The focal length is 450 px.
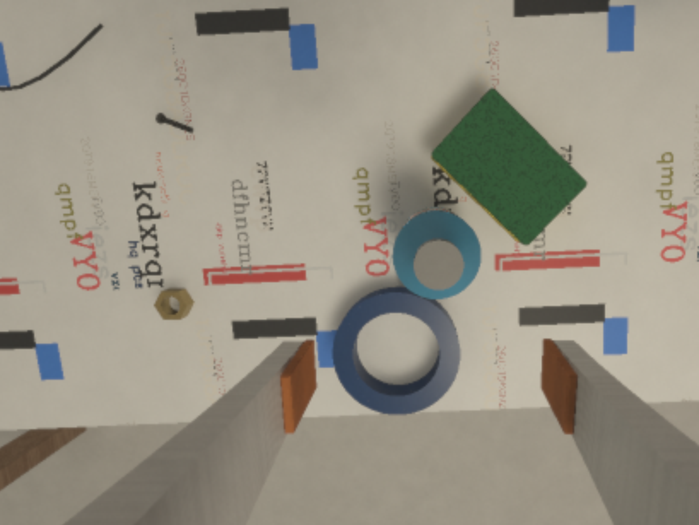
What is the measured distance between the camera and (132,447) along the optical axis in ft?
5.232

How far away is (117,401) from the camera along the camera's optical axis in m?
0.467

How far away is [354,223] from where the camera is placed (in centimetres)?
40.1

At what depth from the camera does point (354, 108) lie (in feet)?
1.265

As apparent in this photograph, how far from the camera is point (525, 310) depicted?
386 millimetres

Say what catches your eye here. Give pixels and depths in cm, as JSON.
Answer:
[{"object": "bottle", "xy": [436, 255], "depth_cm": 26.2}, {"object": "nut", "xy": [166, 308], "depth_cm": 43.5}, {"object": "sponge", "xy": [508, 168], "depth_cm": 33.6}, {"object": "bolt", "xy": [163, 118], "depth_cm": 40.9}]

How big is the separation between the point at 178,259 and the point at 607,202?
15.14 inches

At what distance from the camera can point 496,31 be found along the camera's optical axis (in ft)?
1.166

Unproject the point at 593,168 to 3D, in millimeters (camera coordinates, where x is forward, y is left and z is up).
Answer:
(357, -212, 82)

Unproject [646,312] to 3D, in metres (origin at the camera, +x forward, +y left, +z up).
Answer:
(0.367, -0.270, -0.044)

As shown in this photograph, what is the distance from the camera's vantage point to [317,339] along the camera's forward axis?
0.424 metres

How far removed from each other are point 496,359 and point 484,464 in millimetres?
1192

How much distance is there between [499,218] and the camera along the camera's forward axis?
34.2cm
